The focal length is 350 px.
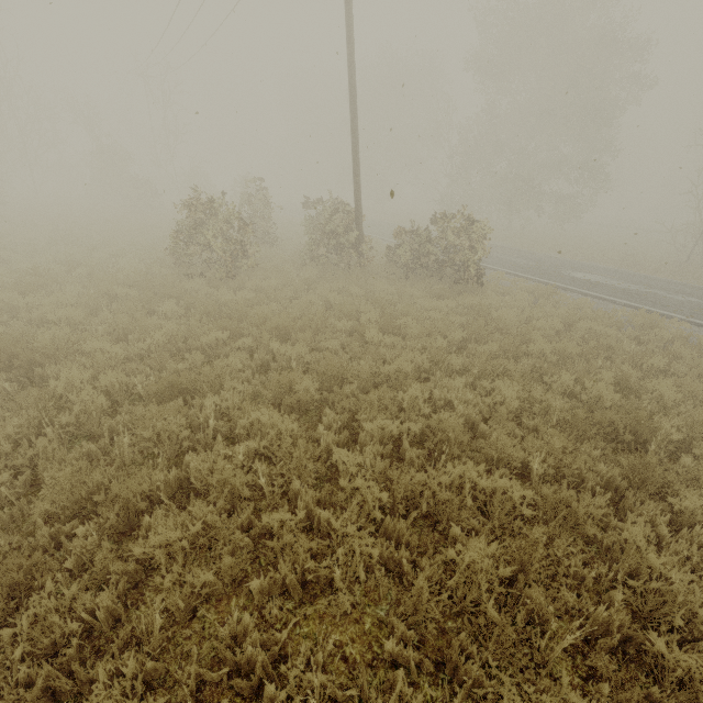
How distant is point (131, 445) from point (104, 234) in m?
17.0

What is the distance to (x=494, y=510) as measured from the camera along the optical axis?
4223mm

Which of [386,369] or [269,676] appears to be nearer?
[269,676]

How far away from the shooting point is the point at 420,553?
386 cm

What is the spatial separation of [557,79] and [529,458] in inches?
1204

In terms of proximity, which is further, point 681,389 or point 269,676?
point 681,389

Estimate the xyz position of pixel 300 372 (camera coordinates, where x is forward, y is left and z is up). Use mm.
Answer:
(6488, 943, -395)

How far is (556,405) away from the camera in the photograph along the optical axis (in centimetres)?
538

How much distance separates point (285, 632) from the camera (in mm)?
2906

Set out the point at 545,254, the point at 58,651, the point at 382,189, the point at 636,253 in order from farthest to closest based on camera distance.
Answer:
the point at 382,189 > the point at 636,253 > the point at 545,254 > the point at 58,651

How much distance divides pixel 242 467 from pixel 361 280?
828cm

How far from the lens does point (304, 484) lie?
4355 millimetres

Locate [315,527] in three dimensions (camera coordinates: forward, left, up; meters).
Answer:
(3.87, 0.39, -1.94)

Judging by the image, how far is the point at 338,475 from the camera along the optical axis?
4.79 metres

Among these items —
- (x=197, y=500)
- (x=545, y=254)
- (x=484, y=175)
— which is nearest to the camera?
(x=197, y=500)

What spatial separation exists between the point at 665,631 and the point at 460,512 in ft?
6.10

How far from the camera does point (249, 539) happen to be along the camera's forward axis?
12.0 ft

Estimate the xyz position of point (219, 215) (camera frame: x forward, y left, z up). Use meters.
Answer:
(10.98, 4.14, 4.24)

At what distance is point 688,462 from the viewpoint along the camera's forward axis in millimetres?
5105

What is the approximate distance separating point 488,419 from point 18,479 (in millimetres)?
6817

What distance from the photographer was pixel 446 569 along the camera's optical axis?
11.8 feet

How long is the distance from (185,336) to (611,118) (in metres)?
28.9
